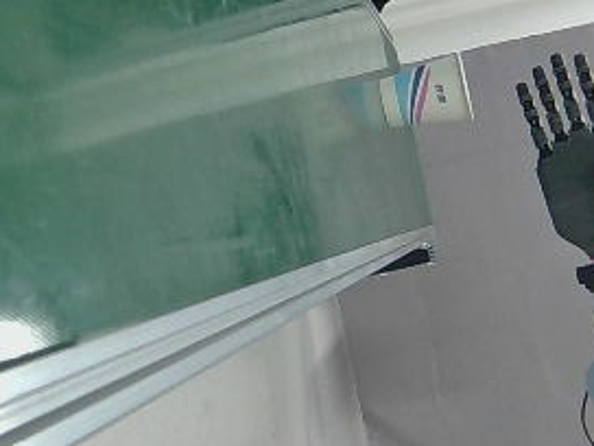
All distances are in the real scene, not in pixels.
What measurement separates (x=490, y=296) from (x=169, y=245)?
1450 mm

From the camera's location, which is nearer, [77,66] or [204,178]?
[77,66]

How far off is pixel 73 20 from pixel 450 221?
1481mm

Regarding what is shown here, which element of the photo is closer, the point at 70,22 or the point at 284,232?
the point at 70,22

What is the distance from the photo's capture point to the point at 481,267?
1.67 m

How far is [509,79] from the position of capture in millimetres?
1663

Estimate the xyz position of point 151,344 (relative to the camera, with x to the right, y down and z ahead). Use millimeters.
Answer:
(-35, 29, 241)

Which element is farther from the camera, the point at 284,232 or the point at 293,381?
the point at 293,381

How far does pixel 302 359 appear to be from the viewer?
4.448 ft

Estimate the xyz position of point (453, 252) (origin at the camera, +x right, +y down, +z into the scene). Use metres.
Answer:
(0.249, 0.045, 1.681)

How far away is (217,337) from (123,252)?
0.07 meters

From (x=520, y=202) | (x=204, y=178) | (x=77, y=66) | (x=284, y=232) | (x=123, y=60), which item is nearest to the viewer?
(x=77, y=66)

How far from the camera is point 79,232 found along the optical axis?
0.691 ft

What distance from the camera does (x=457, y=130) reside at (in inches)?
66.01

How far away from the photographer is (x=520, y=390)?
1.67 metres

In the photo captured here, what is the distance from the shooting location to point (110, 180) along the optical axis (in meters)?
0.23

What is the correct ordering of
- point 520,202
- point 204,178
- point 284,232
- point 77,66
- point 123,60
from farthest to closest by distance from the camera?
point 520,202
point 284,232
point 204,178
point 123,60
point 77,66

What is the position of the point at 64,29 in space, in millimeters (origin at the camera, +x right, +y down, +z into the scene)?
(-53, -44, 223)

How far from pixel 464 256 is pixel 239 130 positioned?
1332 millimetres

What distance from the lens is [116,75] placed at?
0.25 meters

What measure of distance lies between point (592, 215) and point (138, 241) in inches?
45.92

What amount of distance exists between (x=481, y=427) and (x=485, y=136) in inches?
18.25

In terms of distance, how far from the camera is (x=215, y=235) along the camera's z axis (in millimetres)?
314
